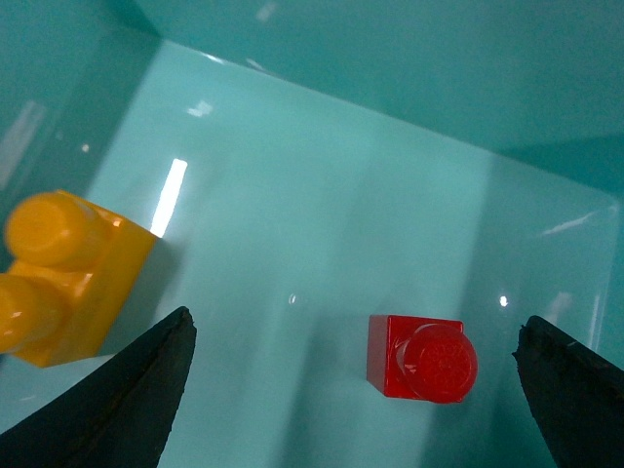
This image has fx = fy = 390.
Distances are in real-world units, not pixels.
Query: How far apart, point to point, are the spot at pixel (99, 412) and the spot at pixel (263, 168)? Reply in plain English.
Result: From the spot at pixel (99, 412) to the spot at pixel (263, 168) it is 15.6 cm.
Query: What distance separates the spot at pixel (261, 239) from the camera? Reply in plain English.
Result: From where the picture was taken, the spot at pixel (261, 239) is about 19.9 cm away.
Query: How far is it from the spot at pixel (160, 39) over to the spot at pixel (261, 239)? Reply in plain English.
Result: The spot at pixel (160, 39) and the spot at pixel (261, 239) sit about 12.4 cm from each other.
